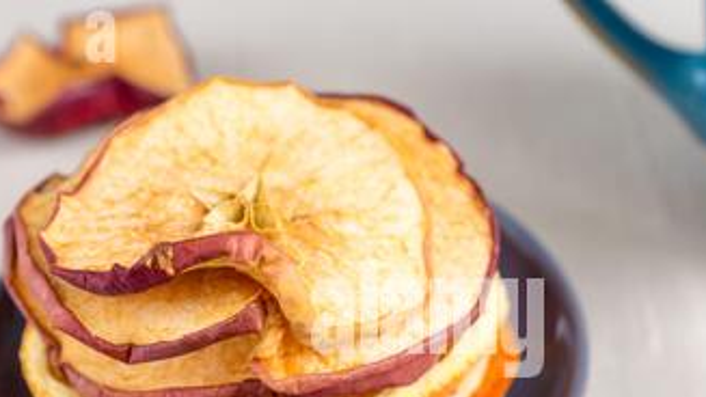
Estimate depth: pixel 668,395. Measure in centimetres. about 43.2 centimetres
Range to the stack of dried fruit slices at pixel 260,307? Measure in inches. about 14.5 inches
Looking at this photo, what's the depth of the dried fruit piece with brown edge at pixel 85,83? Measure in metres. about 0.501 metres
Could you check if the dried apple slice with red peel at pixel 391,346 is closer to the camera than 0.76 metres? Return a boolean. true
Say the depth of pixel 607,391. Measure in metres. about 0.434 metres
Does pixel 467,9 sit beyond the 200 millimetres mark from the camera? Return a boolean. true
